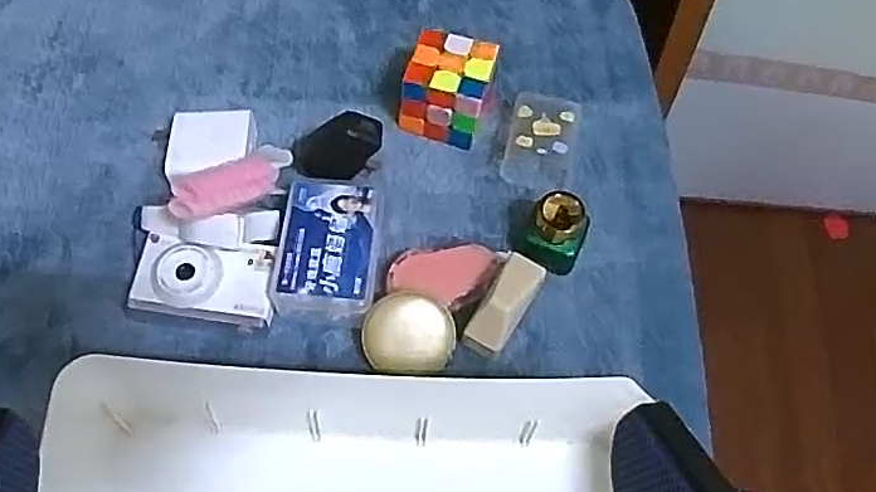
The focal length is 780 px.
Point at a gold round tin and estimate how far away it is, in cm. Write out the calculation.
Position in the image: (407, 334)
Opposite edges: (358, 330), (457, 335)
Apparent size = √((457 - 358)² + (335 - 330)²) = 99 px
Real size ≈ 5.7 cm
Distance = focal length × real size / apparent size = 780 × 5.7 / 99 = 44.9 cm
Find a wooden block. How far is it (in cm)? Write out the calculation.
Position in the image: (505, 302)
Opposite edges: (476, 349), (532, 260)
Apparent size = √((532 - 476)² + (349 - 260)²) = 105 px
Real size ≈ 6.1 cm
Distance = focal length × real size / apparent size = 780 × 6.1 / 105 = 45.3 cm
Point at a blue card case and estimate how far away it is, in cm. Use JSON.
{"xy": [325, 252], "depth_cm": 45.8}
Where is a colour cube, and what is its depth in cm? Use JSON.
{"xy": [448, 82], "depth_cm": 50.1}
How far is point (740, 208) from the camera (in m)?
1.267
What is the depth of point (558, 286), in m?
0.471
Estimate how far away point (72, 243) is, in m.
0.507
